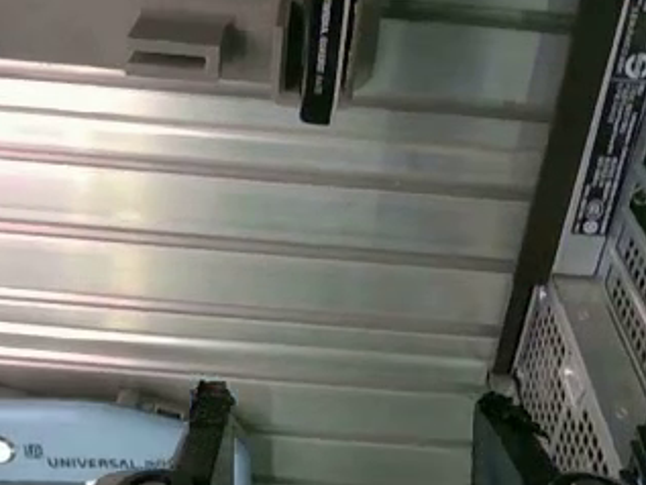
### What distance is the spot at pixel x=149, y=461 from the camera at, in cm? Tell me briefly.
From the viewpoint of this photo, the spot at pixel x=149, y=461 is 41.1 cm away.

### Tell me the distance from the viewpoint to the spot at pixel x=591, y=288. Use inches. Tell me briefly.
The distance between the lens and the spot at pixel x=591, y=288 is 13.6 in.

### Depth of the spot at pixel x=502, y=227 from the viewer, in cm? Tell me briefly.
From where the picture was taken, the spot at pixel x=502, y=227 is about 36.5 cm away.

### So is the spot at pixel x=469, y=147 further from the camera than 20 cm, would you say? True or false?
True

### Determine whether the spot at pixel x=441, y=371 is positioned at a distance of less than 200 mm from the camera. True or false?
False

